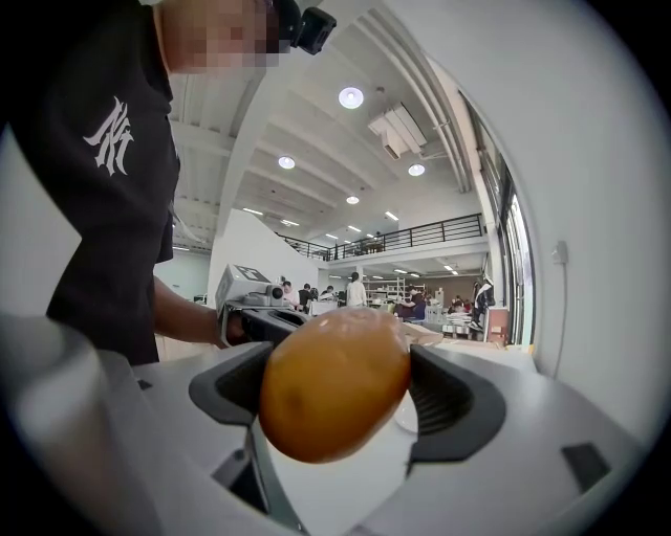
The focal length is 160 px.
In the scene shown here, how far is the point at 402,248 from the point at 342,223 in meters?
3.006

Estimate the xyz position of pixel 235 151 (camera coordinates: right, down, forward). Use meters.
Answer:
(-1.019, -1.156, 1.208)

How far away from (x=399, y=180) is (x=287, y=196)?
4.855 metres

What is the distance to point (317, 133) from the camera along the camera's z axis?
378.5cm

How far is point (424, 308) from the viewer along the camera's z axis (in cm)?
360.2

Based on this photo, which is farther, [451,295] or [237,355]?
[451,295]

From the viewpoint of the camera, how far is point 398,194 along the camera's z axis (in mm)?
5676

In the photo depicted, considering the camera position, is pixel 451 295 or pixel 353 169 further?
pixel 451 295

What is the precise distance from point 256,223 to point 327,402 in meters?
5.582

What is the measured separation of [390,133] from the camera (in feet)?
11.365

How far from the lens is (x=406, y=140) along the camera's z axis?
3.575 metres

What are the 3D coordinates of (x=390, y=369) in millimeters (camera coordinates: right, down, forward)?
(29, 57, 76)

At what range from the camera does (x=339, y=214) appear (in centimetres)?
729.7

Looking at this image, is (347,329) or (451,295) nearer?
(347,329)

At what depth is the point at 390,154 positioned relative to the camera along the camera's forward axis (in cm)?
375.3

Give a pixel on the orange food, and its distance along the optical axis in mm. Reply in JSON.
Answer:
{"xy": [333, 382], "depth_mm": 68}

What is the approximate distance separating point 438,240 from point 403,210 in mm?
1829

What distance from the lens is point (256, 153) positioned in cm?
431.3
